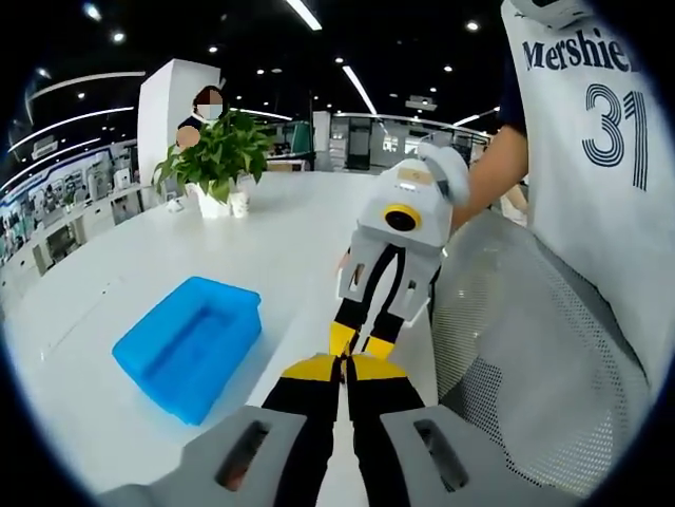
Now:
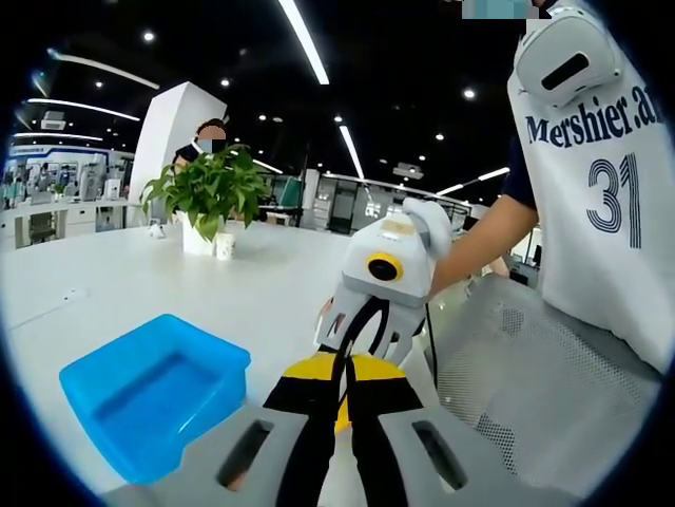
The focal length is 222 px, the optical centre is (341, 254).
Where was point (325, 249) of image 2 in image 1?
[342, 188]
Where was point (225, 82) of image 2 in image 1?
[213, 49]
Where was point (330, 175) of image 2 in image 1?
[342, 115]
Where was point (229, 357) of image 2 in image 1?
[243, 301]
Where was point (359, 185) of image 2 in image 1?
[372, 120]
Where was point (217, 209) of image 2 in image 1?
[226, 173]
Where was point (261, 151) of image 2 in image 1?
[265, 103]
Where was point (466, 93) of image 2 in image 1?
[469, 25]
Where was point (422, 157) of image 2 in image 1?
[433, 89]
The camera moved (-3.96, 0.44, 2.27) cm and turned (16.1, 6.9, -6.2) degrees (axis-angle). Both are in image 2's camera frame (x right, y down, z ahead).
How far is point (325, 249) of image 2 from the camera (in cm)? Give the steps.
In image 1: (342, 188)
Lens distortion: small
Corrected for the turn = (342, 188) rotated by (-16.1, -6.9, 6.2) degrees = (319, 251)
Disparity in x = 319 - 325 = -6 px, too small to triangulate
Depth by eye ≈ 105.0 cm
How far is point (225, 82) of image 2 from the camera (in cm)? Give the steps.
In image 1: (213, 49)
Lens distortion: too large to triangulate
Depth by eye ≈ 224.7 cm
